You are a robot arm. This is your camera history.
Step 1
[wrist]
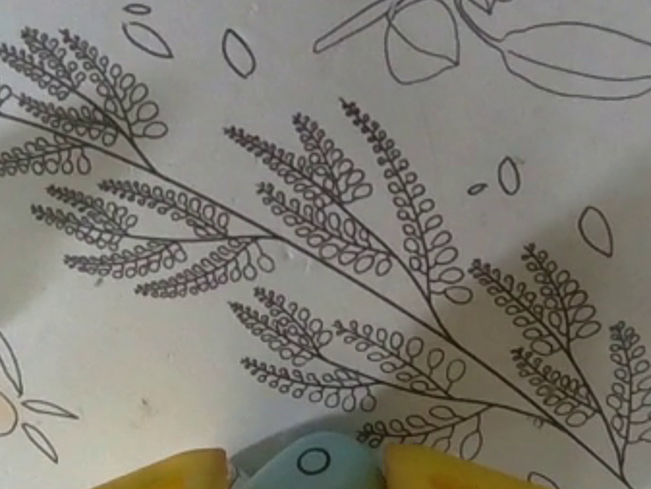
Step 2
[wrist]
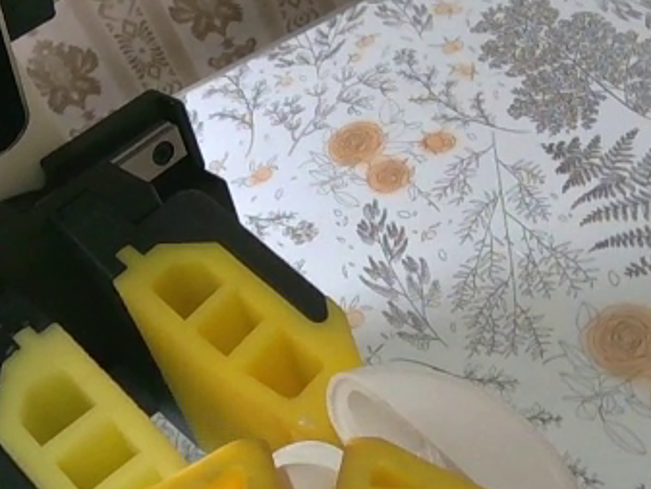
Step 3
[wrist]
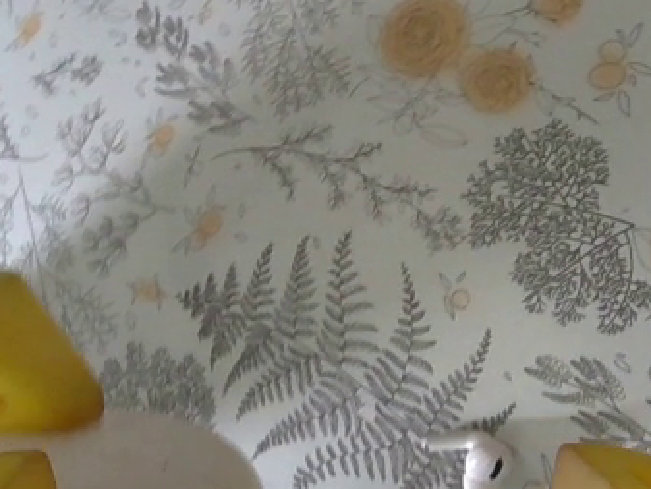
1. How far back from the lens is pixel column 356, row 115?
Around 33.4 cm.
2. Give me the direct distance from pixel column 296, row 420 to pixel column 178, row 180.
Around 13.1 cm.
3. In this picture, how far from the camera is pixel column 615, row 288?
Around 27.2 cm.
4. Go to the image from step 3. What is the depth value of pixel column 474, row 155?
Around 30.5 cm.
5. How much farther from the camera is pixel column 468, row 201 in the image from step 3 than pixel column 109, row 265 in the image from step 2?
16.4 cm.
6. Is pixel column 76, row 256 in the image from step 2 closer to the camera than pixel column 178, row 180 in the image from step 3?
Yes.
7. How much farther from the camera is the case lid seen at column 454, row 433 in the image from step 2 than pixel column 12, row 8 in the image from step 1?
2.4 cm.
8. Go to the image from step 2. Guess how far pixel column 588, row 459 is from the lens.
Around 34.1 cm.
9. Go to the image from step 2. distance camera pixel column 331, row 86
Around 54.9 cm.
